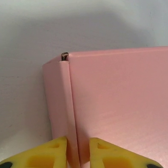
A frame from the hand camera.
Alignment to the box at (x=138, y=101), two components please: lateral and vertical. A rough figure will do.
Right 4cm; up 1cm.
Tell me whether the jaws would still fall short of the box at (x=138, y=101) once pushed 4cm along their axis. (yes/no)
No.
